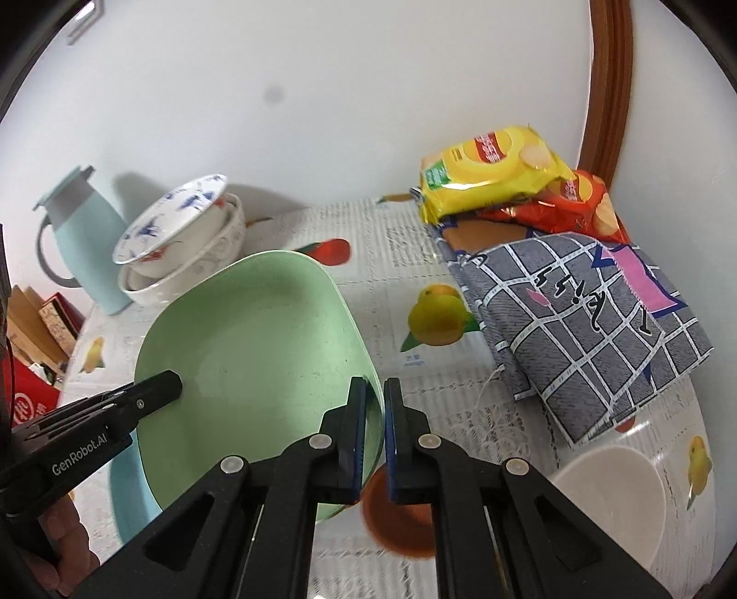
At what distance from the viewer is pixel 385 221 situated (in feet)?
1.18

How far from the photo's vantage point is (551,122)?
326 millimetres

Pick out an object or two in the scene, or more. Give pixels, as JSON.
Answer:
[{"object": "cream bowl", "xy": [612, 488]}]

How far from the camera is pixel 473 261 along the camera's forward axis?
23.7 cm

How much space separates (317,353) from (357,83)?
351mm

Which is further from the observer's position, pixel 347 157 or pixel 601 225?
pixel 347 157

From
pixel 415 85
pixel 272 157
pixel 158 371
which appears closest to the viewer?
pixel 158 371

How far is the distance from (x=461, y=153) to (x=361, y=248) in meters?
0.17

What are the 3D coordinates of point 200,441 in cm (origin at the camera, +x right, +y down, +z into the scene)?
(-10.5, 7.6, 13.4)

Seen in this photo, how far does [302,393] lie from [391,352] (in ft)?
0.36

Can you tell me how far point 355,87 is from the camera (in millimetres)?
287

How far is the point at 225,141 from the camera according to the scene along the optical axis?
31.1 cm

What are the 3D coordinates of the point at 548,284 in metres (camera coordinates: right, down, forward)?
(0.156, -0.026, 0.219)

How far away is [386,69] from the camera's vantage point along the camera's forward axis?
0.27 meters

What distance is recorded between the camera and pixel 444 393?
213 millimetres

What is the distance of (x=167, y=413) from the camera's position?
0.434 feet

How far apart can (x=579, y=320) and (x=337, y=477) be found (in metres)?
0.24

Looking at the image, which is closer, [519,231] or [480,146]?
[480,146]
